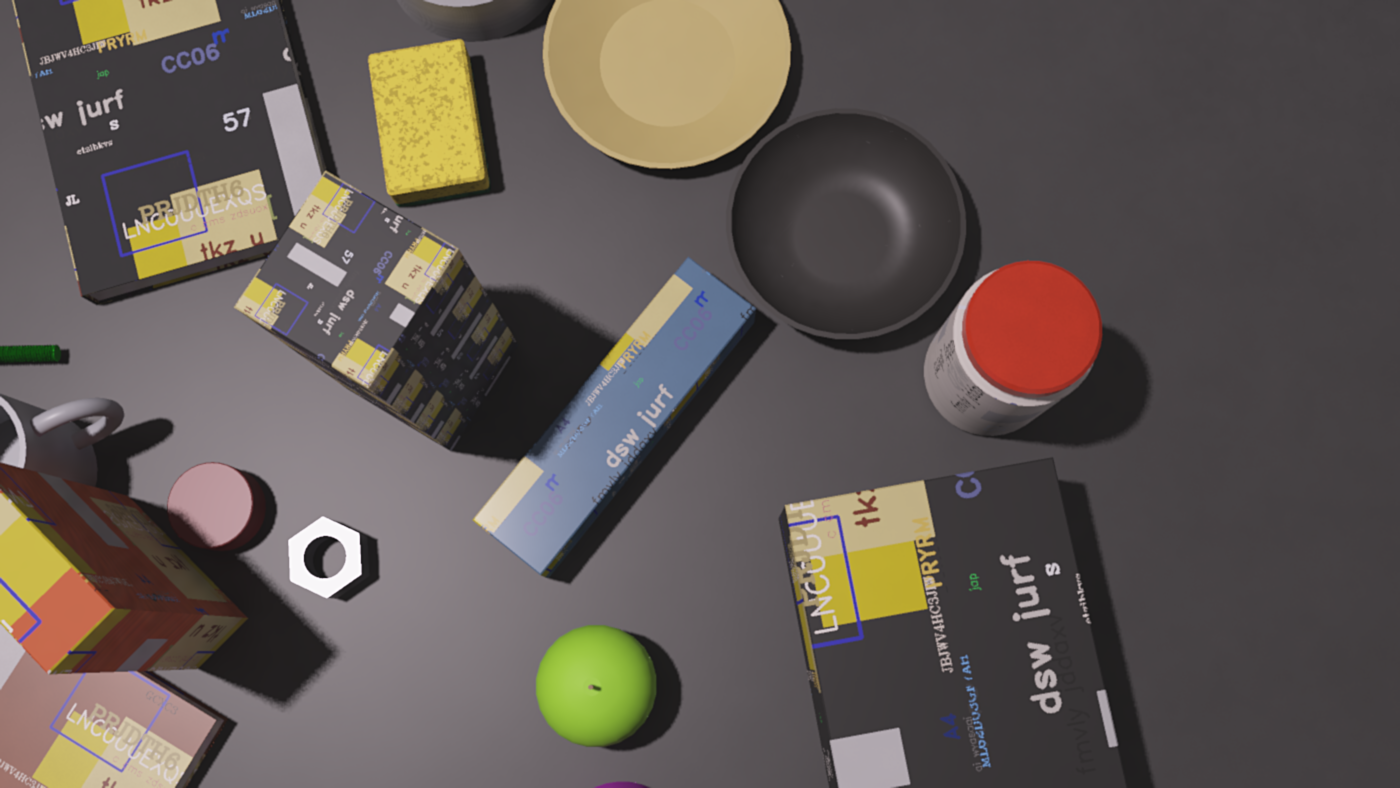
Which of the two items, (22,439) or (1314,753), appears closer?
(22,439)

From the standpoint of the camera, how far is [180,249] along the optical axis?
815 millimetres

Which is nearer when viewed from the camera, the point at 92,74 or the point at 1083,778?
the point at 1083,778

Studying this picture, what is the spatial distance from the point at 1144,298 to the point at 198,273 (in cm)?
55.1

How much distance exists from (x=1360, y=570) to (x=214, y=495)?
640 mm

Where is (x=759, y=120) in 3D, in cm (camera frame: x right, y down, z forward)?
(3.4, -15.8, 82.6)

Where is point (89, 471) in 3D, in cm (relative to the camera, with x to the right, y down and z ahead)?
(-34.4, 4.4, 80.4)

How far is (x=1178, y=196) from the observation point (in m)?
0.839

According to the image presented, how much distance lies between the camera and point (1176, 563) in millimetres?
801

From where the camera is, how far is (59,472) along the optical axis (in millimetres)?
767

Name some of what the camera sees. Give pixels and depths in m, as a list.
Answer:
- jar (1013, 348): 0.695 m
- plate (666, 74): 0.850 m

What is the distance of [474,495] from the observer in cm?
81.1

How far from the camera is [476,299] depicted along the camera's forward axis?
2.285ft

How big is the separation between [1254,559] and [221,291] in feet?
2.004

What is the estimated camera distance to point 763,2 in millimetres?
842

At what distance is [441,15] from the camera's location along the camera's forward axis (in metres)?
0.827

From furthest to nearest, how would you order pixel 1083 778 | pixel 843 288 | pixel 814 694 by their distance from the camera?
pixel 843 288
pixel 814 694
pixel 1083 778

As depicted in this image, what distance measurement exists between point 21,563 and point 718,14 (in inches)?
19.27
